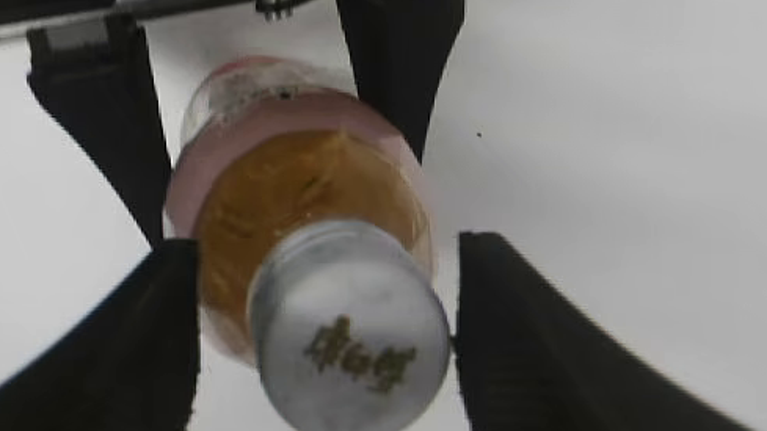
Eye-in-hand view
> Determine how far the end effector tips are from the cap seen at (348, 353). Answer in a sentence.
I estimate 2.1 cm.
